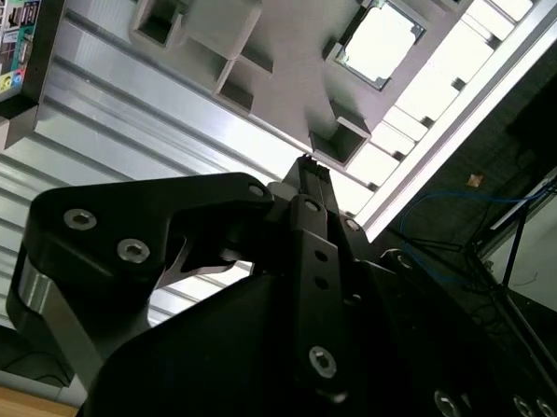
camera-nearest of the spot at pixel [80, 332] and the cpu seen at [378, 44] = The spot at pixel [80, 332].
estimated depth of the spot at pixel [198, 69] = 12.0 in.
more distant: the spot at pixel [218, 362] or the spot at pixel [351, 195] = The spot at pixel [351, 195].
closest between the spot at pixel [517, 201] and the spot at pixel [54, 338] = The spot at pixel [54, 338].
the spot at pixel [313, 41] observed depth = 11.5 in.
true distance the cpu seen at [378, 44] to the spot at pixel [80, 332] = 11.1 in.
